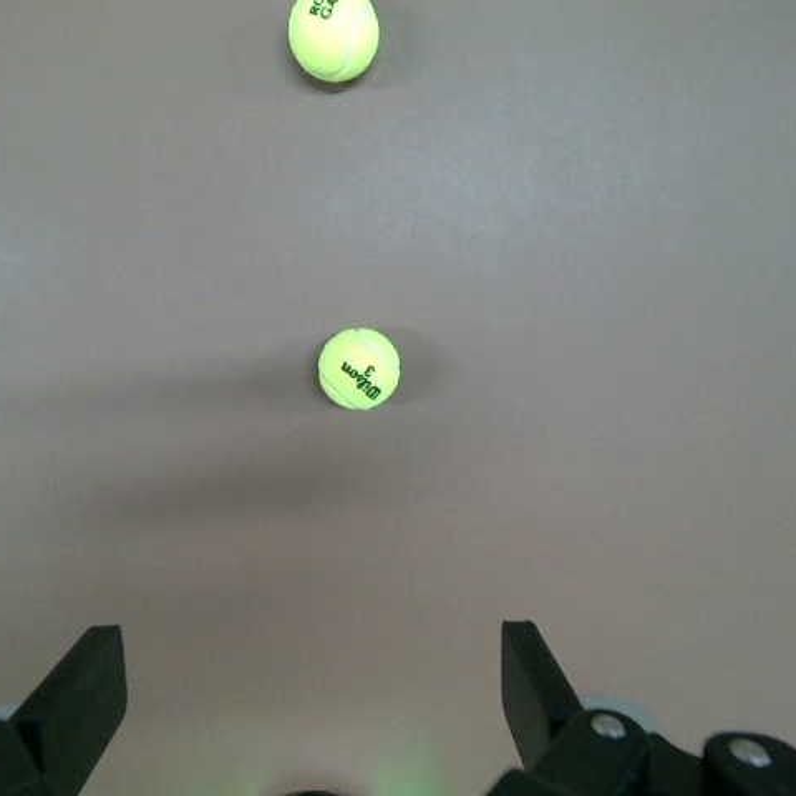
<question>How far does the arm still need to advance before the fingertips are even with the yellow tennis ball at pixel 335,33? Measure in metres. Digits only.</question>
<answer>0.335</answer>
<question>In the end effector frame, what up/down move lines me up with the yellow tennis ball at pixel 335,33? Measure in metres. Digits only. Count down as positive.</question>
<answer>-0.290</answer>
